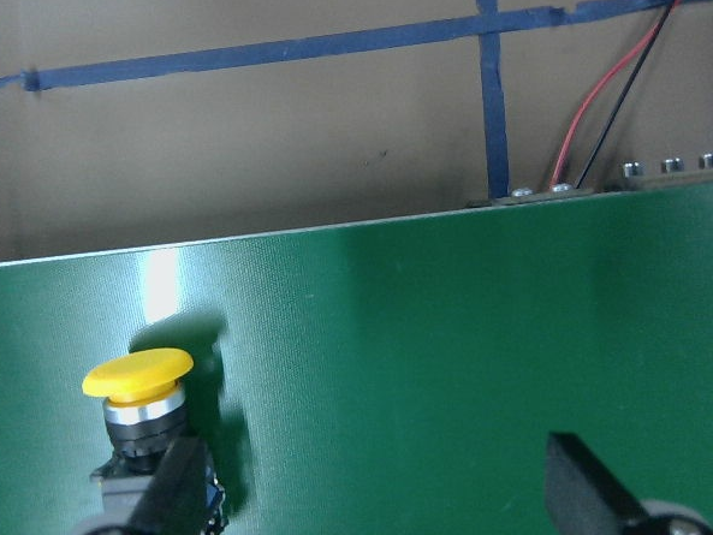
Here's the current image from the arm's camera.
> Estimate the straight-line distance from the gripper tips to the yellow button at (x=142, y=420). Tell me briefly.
9.6 cm from the fingertips.
